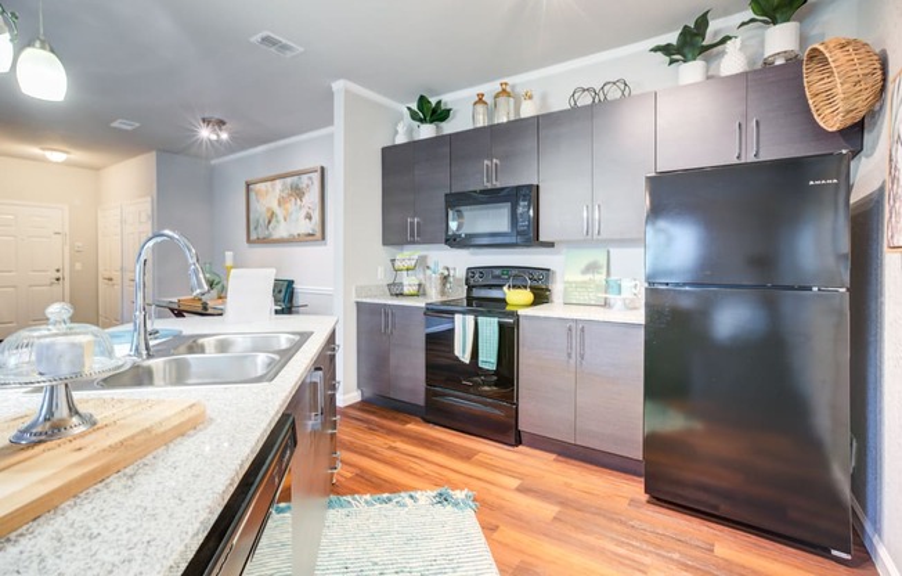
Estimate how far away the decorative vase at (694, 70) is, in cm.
247.9
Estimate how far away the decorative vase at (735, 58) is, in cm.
235.5
